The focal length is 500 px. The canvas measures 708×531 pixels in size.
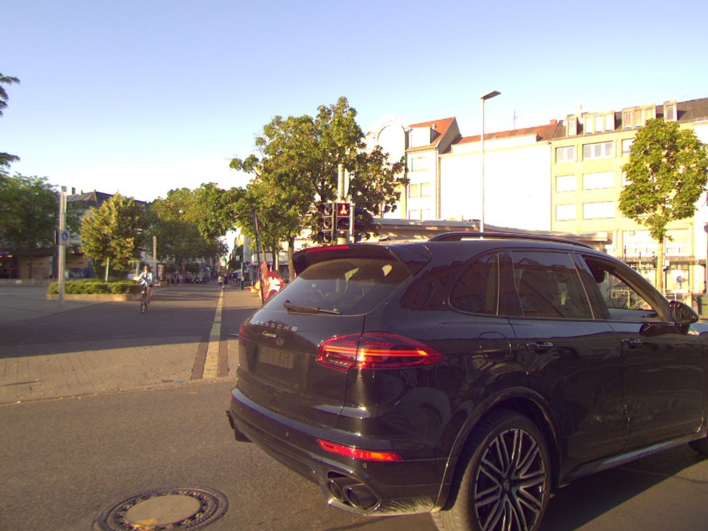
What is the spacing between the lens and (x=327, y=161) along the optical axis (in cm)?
2053

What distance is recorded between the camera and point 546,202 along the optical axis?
5912 centimetres

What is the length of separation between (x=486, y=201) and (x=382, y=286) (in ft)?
205

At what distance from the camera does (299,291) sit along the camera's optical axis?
2.49 meters

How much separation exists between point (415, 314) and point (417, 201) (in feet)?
213

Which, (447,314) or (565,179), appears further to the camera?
(565,179)

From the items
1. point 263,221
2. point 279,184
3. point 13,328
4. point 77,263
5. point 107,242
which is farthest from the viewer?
point 77,263

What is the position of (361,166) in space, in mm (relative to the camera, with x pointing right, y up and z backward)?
(279, 3669, -19444)

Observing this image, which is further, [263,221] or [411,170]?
[411,170]

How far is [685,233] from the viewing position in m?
52.6

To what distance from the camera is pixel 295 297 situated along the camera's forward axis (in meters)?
2.42

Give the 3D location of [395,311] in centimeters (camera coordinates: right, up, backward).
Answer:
(20, -22, -251)

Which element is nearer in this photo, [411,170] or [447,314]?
[447,314]

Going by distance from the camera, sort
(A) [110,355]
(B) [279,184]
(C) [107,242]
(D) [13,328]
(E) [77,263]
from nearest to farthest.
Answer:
(A) [110,355], (D) [13,328], (B) [279,184], (C) [107,242], (E) [77,263]

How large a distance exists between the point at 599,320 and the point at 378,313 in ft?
6.08

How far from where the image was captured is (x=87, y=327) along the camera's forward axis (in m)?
14.1

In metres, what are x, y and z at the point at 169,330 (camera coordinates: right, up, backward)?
(-5.07, -1.71, -13.57)

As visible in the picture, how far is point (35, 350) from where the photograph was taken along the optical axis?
9.72 m

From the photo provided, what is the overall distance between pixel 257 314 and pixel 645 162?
20105mm

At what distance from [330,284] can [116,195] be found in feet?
108

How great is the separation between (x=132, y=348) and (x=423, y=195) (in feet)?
193

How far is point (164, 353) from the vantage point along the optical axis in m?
9.84

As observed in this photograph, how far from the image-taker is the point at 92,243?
2964 centimetres
